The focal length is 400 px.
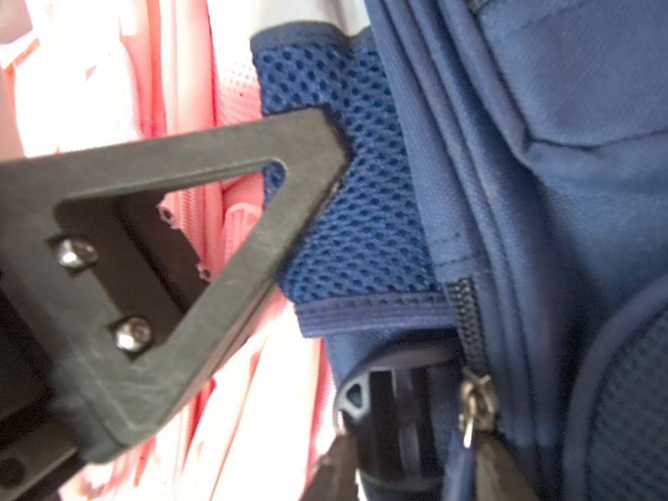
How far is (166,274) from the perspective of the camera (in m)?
0.128

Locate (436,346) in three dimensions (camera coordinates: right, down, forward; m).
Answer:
(0.026, 0.022, 0.095)

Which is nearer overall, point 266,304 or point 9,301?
point 9,301

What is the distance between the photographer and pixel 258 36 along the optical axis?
0.357 ft

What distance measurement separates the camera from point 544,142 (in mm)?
72

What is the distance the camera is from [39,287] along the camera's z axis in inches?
4.00

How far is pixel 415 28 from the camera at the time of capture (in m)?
0.081

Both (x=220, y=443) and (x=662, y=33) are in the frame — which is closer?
(x=662, y=33)

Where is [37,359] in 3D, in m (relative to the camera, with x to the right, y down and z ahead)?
(-0.065, 0.023, 0.104)

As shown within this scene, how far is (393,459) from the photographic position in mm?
98

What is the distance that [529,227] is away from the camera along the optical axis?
0.078 metres

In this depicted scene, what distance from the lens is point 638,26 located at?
2.35 inches

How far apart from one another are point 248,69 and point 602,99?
15.5 cm

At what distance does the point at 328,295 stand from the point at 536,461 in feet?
0.200

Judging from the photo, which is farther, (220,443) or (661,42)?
(220,443)

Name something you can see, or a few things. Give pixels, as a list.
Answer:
- mesh pocket (360,211)
- black buckle (392,412)

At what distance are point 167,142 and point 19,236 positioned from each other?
36 mm

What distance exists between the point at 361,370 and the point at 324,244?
1.26 inches
